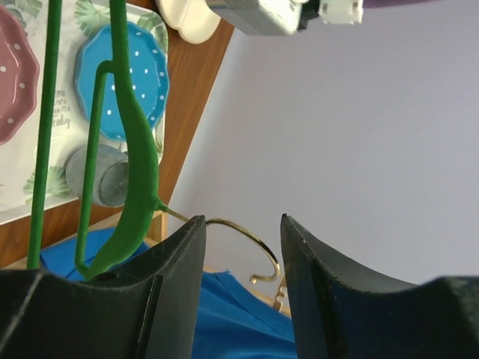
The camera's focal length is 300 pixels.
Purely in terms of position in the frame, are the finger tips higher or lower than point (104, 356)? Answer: Higher
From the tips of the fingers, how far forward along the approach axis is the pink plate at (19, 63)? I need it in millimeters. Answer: 259
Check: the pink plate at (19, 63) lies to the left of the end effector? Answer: Yep
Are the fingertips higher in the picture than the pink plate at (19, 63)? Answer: Nope
